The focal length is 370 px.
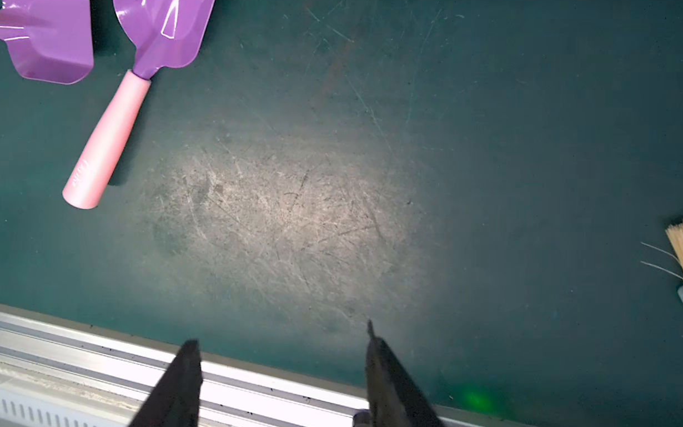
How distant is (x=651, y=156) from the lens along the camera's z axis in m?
0.246

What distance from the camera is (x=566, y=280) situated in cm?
27.9

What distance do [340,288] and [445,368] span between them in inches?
3.69

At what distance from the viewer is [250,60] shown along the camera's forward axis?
233 millimetres

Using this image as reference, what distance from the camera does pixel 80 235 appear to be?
0.290 meters

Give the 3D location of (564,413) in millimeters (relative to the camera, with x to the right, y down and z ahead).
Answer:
(150, 127, 317)

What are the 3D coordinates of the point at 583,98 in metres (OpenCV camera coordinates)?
(0.135, -0.063, 0.235)

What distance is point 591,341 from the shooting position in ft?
0.963

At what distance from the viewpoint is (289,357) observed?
319 millimetres

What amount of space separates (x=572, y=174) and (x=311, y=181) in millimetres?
158

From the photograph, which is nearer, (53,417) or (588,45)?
(588,45)

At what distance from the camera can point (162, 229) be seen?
11.14 inches

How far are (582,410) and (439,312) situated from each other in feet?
0.376

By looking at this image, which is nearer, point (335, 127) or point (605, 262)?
point (335, 127)

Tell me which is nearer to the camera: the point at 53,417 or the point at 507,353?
the point at 507,353

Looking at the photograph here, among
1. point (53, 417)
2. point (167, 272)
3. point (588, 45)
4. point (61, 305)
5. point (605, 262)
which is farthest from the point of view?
point (53, 417)

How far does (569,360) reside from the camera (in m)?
0.300

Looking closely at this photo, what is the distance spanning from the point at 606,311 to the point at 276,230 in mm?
219

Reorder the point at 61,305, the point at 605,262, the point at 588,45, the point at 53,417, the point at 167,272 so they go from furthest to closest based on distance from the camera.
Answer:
1. the point at 53,417
2. the point at 61,305
3. the point at 167,272
4. the point at 605,262
5. the point at 588,45

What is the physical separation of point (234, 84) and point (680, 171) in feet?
0.879

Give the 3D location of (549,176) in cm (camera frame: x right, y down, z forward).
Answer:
(12.3, -2.4, 25.3)

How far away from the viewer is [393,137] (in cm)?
24.8

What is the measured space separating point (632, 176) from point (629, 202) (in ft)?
0.050
